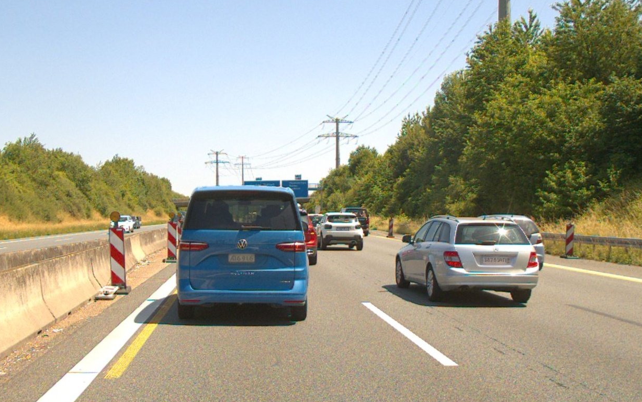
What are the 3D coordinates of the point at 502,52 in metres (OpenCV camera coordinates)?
(13.82, -10.82, 66.05)

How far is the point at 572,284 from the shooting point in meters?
18.6

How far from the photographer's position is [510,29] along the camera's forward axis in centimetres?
7164

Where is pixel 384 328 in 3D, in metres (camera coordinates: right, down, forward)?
(0.85, 1.63, 11.38)

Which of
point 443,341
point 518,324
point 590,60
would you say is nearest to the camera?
point 443,341

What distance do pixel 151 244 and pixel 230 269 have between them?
2125cm

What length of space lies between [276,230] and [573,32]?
45.1m

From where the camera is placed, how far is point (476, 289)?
14.8 m

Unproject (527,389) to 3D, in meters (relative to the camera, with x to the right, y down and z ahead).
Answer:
(1.83, 1.59, 7.64)

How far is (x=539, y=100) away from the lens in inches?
1841

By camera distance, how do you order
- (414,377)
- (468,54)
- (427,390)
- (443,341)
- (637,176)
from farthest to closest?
(468,54) → (637,176) → (443,341) → (414,377) → (427,390)

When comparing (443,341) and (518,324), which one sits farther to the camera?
(518,324)

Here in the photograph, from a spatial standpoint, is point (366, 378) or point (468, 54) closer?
point (366, 378)

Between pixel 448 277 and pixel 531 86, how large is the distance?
1613 inches

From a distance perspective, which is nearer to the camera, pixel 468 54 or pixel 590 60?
pixel 590 60

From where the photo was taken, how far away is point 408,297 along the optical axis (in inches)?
610

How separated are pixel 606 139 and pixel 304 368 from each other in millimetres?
38593

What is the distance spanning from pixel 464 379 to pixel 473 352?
160cm

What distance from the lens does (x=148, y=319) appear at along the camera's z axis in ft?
39.0

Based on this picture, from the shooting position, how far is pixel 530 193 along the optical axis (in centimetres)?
4630

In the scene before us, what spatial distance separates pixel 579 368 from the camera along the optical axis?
341 inches

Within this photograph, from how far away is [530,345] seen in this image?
9.97m

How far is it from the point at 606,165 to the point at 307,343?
3698 cm
